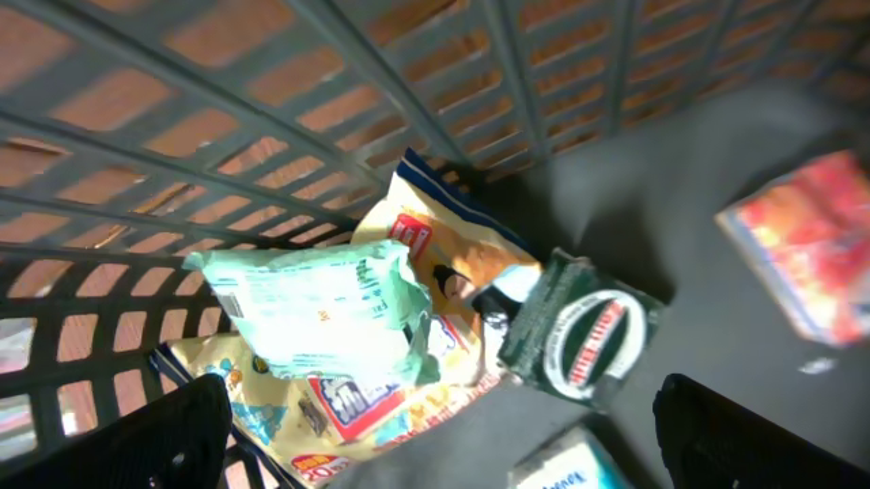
An arrow drawn on the photo from the round label seen at column 585, row 333 to the red-orange packet seen at column 809, row 245 points which way horizontally, right or left?
[a] right [b] left
=> a
Would the round label seen at column 585, row 333 be in the half of this photo touching the neighbouring image if the neighbour went on the left?
[a] no [b] yes
=> a
If the image is given a quarter turn clockwise, would the pale green packet seen at column 320, row 306 end up below or above the red-orange packet seen at column 809, row 245?
[a] above [b] below
=> a
Cropping away the upper part of the picture bit by bit, which of the red-orange packet seen at column 809, row 245 or the round label seen at column 585, row 333 is the last to remain?
[a] the round label [b] the red-orange packet
=> a
With scissors working down from the picture's top, which of the red-orange packet seen at column 809, row 245 or the round label seen at column 585, row 333 do they reach first?
[a] the round label [b] the red-orange packet
=> b
